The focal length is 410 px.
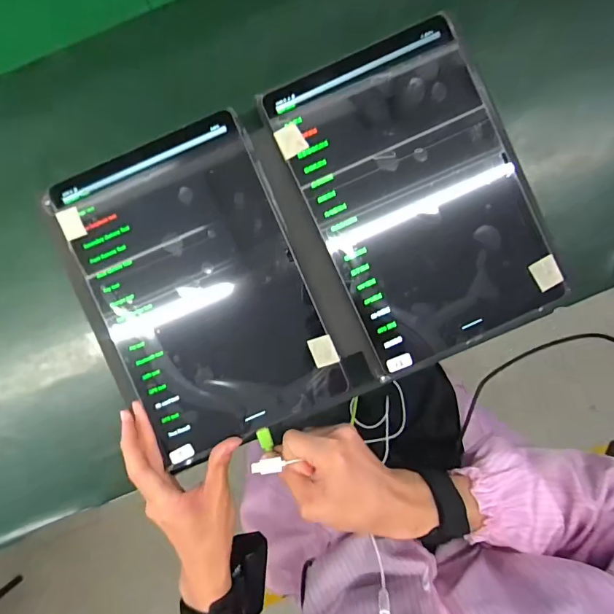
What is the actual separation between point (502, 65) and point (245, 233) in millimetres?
481

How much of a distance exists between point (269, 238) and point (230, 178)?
5.9 centimetres

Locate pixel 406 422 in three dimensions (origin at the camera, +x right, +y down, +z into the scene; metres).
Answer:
(0.124, 0.145, 0.514)

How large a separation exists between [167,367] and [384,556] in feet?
0.840

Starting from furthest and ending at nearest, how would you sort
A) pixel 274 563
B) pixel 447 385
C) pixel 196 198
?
1. pixel 447 385
2. pixel 274 563
3. pixel 196 198

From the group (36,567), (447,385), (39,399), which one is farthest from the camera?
(36,567)

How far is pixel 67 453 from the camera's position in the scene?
1.265 ft

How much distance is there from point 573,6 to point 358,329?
1.573 feet

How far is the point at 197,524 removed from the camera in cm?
32.8

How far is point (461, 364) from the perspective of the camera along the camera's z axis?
1.093 meters

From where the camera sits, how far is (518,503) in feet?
1.107

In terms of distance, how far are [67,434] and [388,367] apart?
303 mm

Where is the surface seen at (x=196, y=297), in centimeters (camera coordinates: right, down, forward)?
(-9.2, -0.8, 34.3)

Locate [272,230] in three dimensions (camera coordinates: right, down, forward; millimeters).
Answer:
(-29, -63, 339)

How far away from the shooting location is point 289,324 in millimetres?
342

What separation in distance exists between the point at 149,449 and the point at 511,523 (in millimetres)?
304

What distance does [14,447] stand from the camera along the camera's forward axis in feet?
1.267

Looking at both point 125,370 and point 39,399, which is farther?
point 39,399

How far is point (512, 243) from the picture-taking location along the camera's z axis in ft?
1.114

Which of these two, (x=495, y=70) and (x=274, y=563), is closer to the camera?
(x=274, y=563)

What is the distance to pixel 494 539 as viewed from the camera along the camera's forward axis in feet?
1.130

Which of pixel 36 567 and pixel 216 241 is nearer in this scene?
pixel 216 241

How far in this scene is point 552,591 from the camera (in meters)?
0.292
